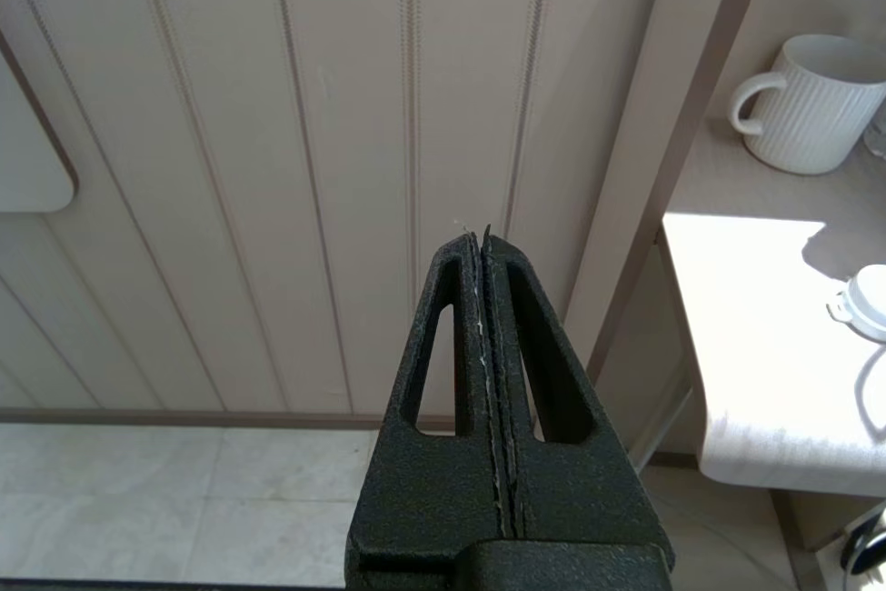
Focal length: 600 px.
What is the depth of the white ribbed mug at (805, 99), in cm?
51.5
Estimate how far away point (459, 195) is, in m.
0.717
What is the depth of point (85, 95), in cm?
63.9
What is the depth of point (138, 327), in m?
0.928
